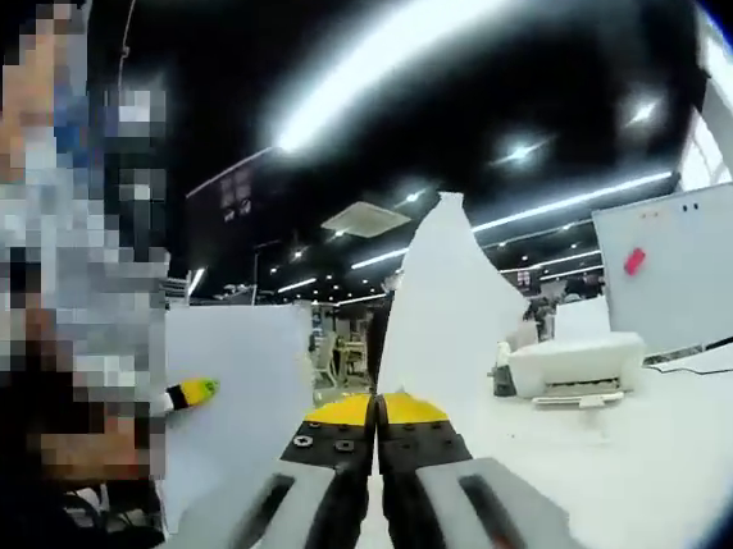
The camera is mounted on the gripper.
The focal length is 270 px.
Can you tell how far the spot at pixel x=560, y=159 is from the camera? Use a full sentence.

The camera sees the spot at pixel x=560, y=159 at a depth of 2.46 m.

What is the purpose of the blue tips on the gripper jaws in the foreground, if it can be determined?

The tips are yellow, not blue; their purpose is not evident.

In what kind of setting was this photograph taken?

It was taken in a large indoor workspace with a dark ceiling.

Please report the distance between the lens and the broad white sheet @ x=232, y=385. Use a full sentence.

The camera sees the broad white sheet @ x=232, y=385 at a depth of 0.28 m.

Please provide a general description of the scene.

Two gripper jaws with yellow tips meet at the lower centre of a wide-angle view of an indoor workspace. A white printer rests on a white surface to the right, with a pale board bearing a red object behind it. On the left, a pixelated area appears beside a pale panel and another yellow-tipped tool, while bright strip lights run across the ceiling.

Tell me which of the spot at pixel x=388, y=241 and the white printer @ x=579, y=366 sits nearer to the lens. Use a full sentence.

Of the white printer @ x=579, y=366 and the spot at pixel x=388, y=241, the one nearer the lens is the white printer @ x=579, y=366.

